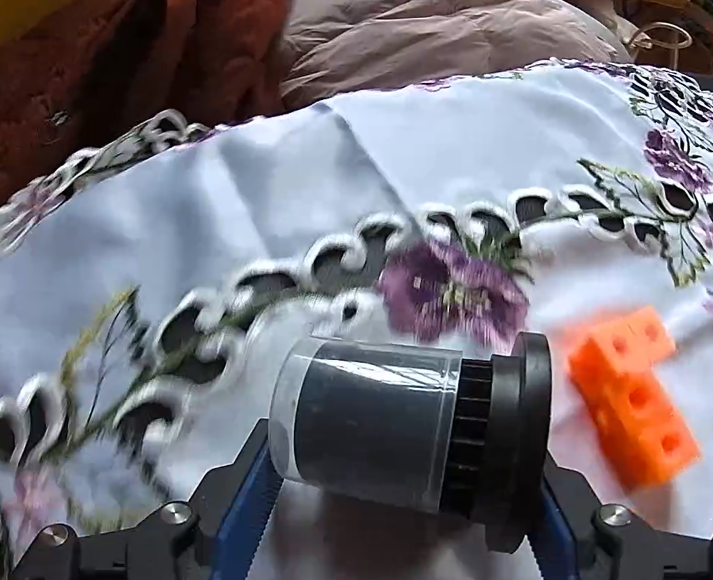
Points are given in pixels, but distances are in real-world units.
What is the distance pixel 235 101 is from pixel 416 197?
9.57 inches

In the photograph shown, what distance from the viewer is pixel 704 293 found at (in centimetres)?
16.4

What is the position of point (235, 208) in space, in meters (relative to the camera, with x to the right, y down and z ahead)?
(-0.052, -0.035, 0.181)

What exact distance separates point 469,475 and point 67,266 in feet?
0.58

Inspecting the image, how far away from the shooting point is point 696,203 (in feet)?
0.66

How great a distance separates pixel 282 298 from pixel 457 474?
0.09m

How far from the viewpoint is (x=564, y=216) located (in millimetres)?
186

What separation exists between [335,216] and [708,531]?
0.19 m

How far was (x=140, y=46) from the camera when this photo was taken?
1.040 ft

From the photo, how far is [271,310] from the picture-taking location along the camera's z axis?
15.2 cm

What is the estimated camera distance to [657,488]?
4.53 inches

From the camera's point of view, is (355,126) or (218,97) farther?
(218,97)

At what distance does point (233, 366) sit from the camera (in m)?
0.14

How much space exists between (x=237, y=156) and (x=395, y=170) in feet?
0.25

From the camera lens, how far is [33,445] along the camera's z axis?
117mm

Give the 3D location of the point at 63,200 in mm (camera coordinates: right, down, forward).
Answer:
(-153, -48, 189)

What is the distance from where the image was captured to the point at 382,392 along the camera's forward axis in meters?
0.09

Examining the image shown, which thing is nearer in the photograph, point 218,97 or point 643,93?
point 643,93

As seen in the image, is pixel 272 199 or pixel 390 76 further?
pixel 390 76

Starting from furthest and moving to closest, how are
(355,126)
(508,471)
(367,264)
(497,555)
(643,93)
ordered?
(643,93) > (355,126) > (367,264) > (497,555) > (508,471)

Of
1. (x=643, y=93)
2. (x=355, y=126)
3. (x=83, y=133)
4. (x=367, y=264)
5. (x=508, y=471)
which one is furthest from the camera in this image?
(x=83, y=133)

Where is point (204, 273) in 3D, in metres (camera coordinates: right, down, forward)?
(-0.058, -0.007, 0.161)

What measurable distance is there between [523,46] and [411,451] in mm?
384
